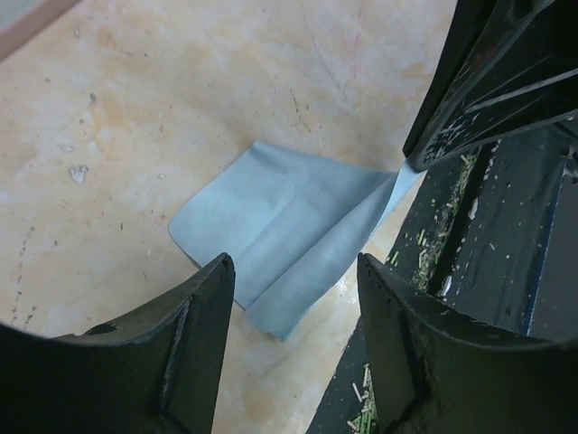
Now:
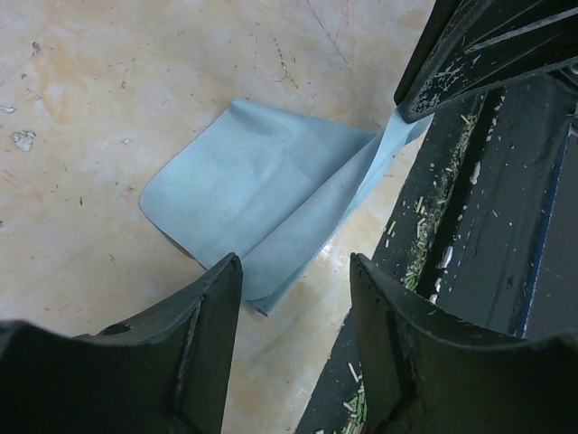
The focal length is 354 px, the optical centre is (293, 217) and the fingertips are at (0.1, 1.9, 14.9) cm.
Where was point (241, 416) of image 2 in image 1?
[251, 424]
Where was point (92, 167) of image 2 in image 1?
[132, 197]
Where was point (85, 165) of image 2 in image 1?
[126, 196]
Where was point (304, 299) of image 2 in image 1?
[311, 320]
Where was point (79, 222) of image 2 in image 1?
[119, 244]
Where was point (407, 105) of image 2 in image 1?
[416, 157]
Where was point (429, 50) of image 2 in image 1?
[433, 110]
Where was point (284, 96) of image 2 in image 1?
[298, 138]
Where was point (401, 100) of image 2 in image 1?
[410, 153]
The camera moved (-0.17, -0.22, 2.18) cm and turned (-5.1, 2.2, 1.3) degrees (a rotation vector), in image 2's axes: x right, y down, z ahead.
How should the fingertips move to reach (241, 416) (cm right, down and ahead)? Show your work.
Match in image 1: (251, 424)
Lens distortion: small
Corrected for the turn = (251, 424) rotated by (5.1, -2.2, -1.3) degrees = (244, 386)
Parallax in y = 386 - 416 = -30 px
Pixels from centre = 386 - 217 = 169 px
Depth = (focal length * move down - pixels from centre * move ahead) / parallax = (354 * (-0.22) - 169 * 2.18) / (-30) = (-77.88 - 368.42) / (-30) = -446.3 / (-30) = 14.9 cm
Right of the camera = (x - centre x) * depth / focal length = (241 - 293) * 14.9 / 354 = -2.2 cm
Down from the camera = (y - centre y) * depth / focal length = (416 - 217) * 14.9 / 354 = 8.4 cm
From the fingertips = (right, down, depth) - fingertips = (-2.2, 8.4, 14.9) - (0.1, 1.9, 14.9) = (-2.3, 6.5, 0.0) cm
Between the fingers? no
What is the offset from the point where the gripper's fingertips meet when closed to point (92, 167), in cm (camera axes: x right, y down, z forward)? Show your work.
Match in image 1: (132, 197)
Lens distortion: small
Corrected for the turn = (132, 197) rotated by (5.1, -2.2, -1.3) degrees = (113, 168)
Parallax in x = 113 - 92 = 21 px
Pixels from centre = 113 - 293 = -180 px
Depth = (focal length * move right - pixels from centre * move ahead) / parallax = (354 * (-0.17) - (-180) * 2.18) / 21 = (-60.18 - (-392.4)) / 21 = 332.22 / 21 = 15.8 cm
Right of the camera = (x - centre x) * depth / focal length = (92 - 293) * 15.8 / 354 = -9.0 cm
Down from the camera = (y - centre y) * depth / focal length = (167 - 217) * 15.8 / 354 = -2.2 cm
From the fingertips = (right, down, depth) - fingertips = (-9.0, -2.2, 15.8) - (0.1, 1.9, 14.9) = (-9.1, -4.1, 0.9) cm
Between the fingers? no
